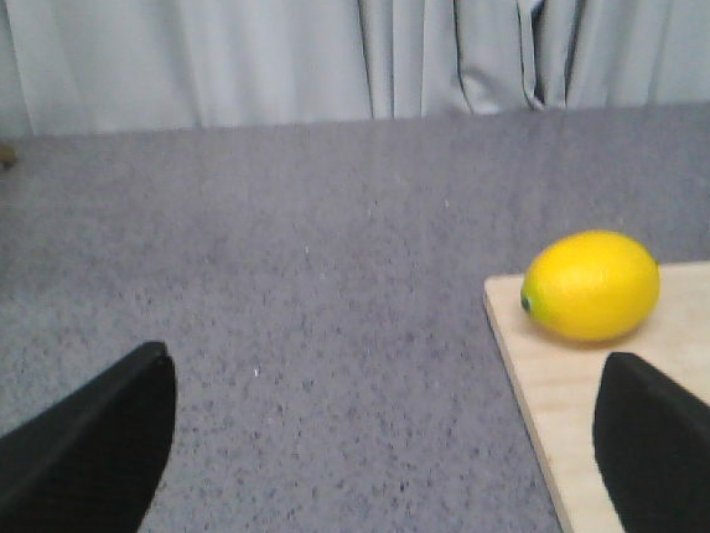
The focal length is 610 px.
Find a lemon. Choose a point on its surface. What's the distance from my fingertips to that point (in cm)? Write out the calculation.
Where the fingertips would meet: at (388, 389), depth ≈ 11.6 cm
Lemon: at (592, 284), depth ≈ 35.0 cm
Ahead = object depth - fingertip depth = 35.0 - 11.6 = 23.4 cm
Right of the fingertips ≈ 11.6 cm
Down from the fingertips ≈ 0.6 cm
Total distance = sqrt(ahead^2 + right^2 + down^2) = sqrt(23.4^2 + 11.6^2 + 0.6^2) = 26.1 cm
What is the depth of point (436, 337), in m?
0.415
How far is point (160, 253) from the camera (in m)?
0.497
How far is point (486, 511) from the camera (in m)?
0.314
